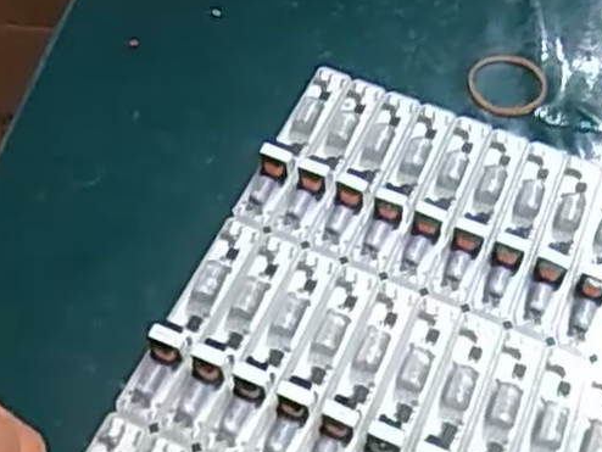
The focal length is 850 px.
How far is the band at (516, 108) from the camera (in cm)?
34.4
